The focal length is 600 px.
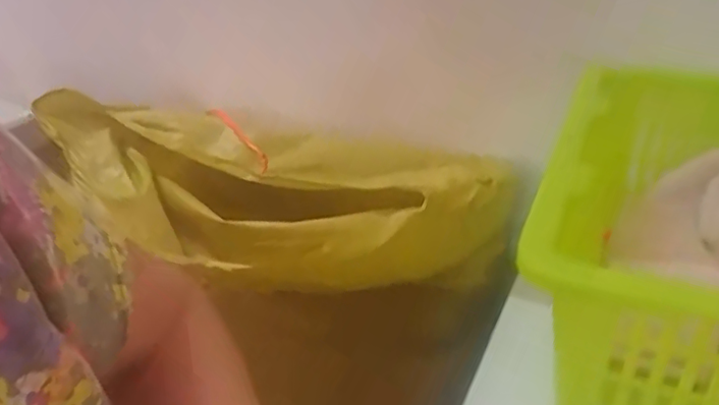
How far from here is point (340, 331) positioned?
2.137 feet

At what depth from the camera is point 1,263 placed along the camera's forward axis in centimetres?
20.7

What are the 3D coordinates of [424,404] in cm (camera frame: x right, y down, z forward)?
(6.6, 20.6, 61.2)

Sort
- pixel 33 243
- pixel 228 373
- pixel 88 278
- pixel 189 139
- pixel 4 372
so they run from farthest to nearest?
1. pixel 189 139
2. pixel 228 373
3. pixel 88 278
4. pixel 33 243
5. pixel 4 372

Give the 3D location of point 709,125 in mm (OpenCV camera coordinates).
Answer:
(289, -64, 496)

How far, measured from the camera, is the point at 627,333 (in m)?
0.31

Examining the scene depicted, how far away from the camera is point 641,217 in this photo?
51.6 centimetres

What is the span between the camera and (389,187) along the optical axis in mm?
563

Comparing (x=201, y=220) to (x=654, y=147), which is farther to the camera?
(x=201, y=220)

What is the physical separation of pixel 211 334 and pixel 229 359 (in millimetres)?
19

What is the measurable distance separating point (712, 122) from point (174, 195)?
0.51 metres

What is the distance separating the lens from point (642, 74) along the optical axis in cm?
49.9

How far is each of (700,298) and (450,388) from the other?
1.182 ft

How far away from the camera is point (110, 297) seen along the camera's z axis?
0.911ft

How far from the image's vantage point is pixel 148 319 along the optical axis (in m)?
0.34

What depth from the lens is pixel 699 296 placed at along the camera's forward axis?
27.9 cm

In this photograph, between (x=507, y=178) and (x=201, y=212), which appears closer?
(x=507, y=178)

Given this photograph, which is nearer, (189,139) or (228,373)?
(228,373)

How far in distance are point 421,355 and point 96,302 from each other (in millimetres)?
410

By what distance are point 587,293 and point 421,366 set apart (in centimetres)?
35.3

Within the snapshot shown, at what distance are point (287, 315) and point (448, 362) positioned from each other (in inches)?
7.21

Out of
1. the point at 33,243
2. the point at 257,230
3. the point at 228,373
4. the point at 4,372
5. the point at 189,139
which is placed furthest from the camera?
the point at 189,139

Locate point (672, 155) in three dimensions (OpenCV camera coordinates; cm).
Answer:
(26.9, -4.1, 51.5)
